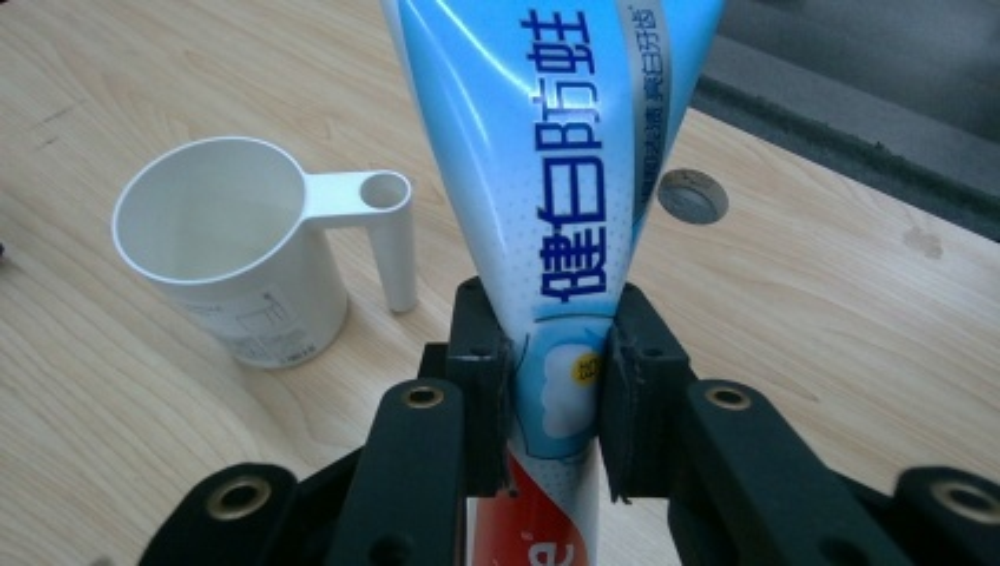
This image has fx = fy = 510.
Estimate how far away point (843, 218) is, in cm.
34.9
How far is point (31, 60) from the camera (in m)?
0.383
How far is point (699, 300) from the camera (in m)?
0.307
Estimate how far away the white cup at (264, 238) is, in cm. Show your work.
Actual size ≈ 10.9 cm
Endpoints: (264, 142), (264, 366)
Size in pixels = 366 - 142 = 224 px
Distance from the camera = focal length × actual size / size in pixels = 510 × 10.9 / 224 = 24.8 cm
